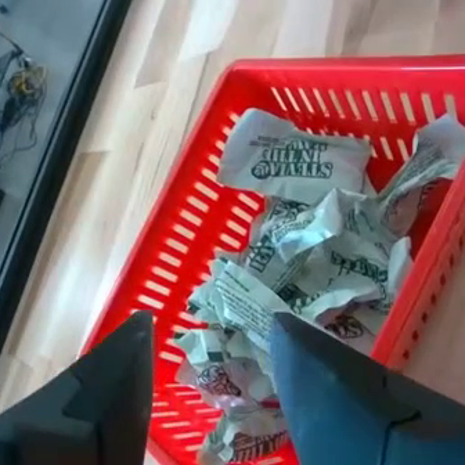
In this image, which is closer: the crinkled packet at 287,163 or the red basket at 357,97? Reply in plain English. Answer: Looking at the crinkled packet at 287,163 and the red basket at 357,97, the camera sits closer to the red basket.
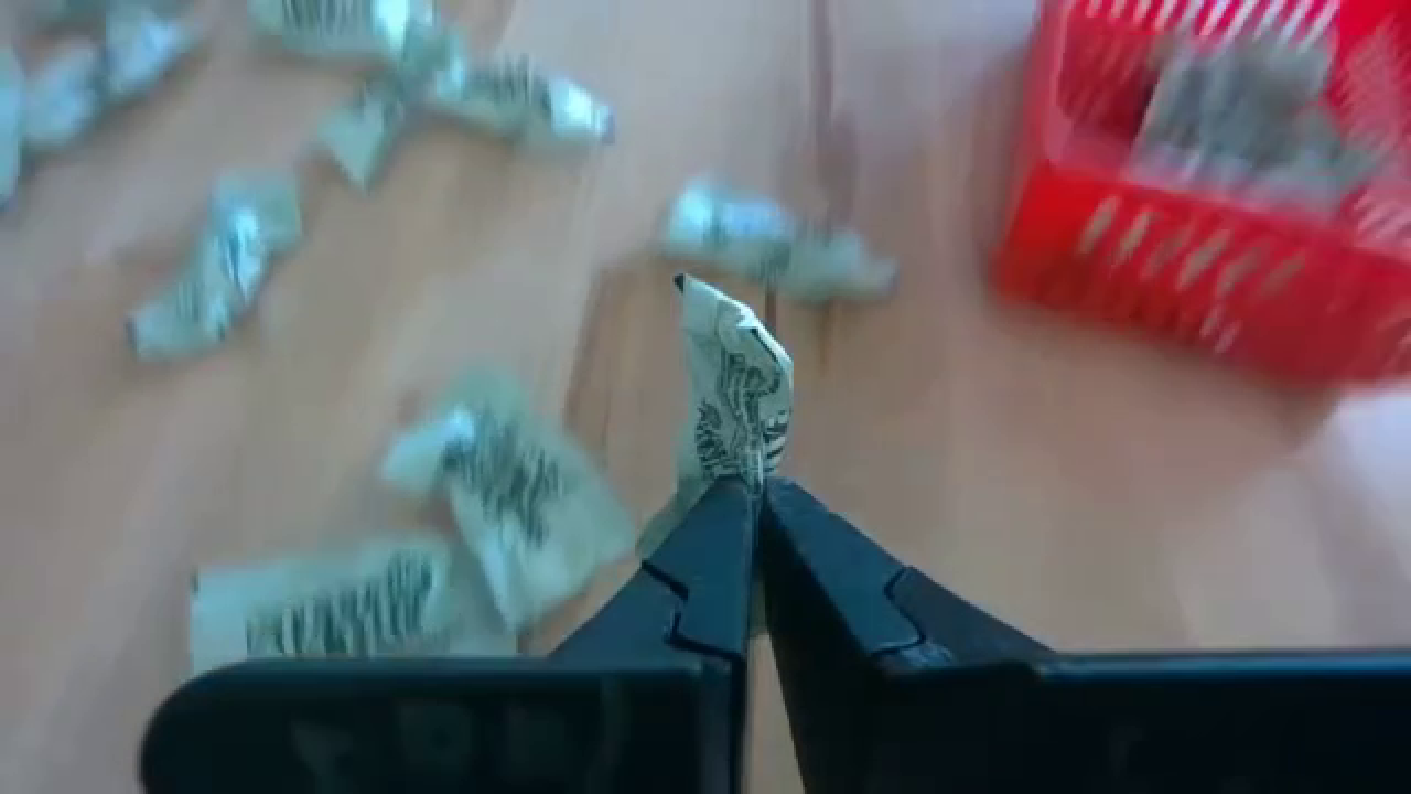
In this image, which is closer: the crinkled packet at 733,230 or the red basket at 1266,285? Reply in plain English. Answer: Looking at the crinkled packet at 733,230 and the red basket at 1266,285, the camera sits closer to the red basket.
